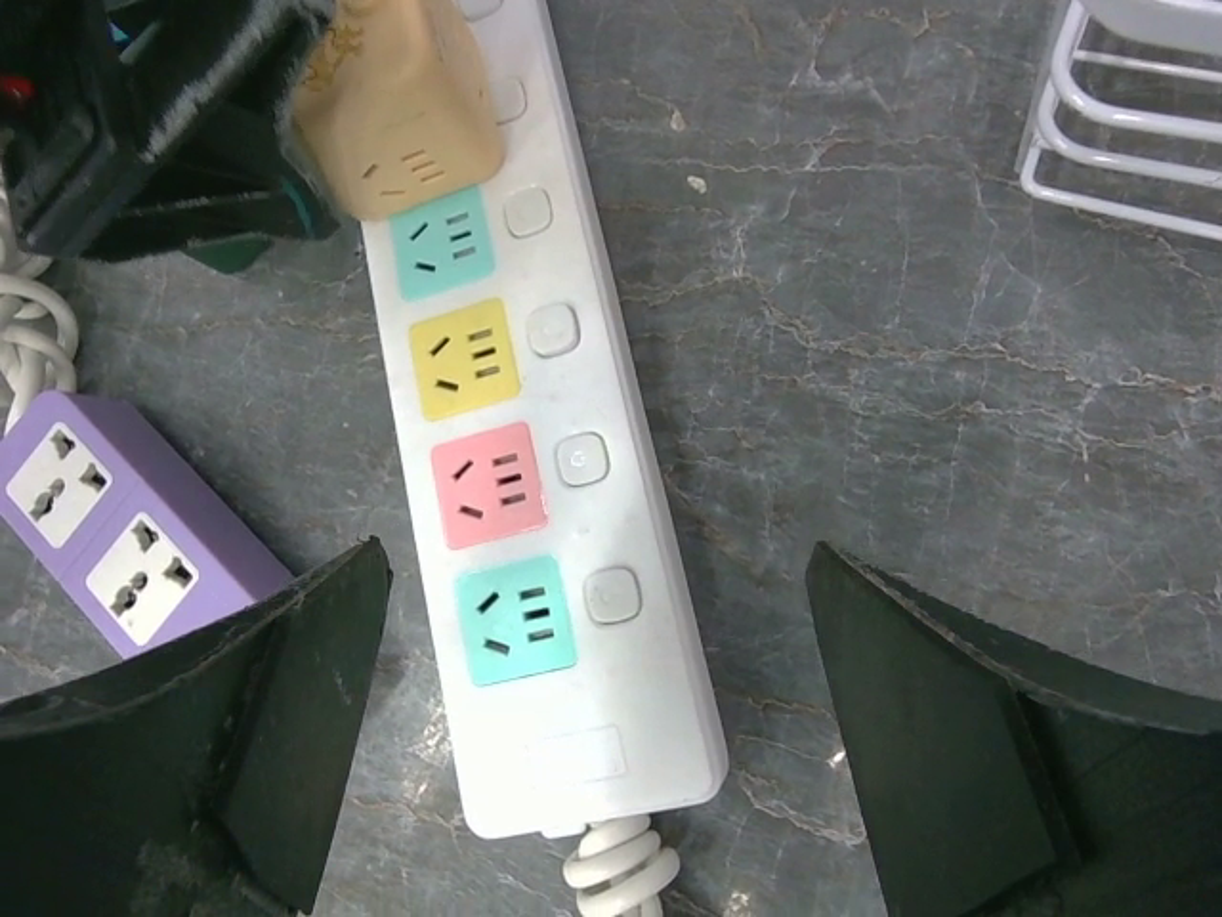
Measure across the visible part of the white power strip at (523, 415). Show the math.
Real size ≈ 7.9 cm
Edge pixels: (399, 444), (637, 389)
Apparent size = √((637 − 399)² + (444 − 389)²) = 244 px
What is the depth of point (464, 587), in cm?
22.9
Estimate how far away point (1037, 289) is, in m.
0.230
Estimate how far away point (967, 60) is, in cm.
24.5
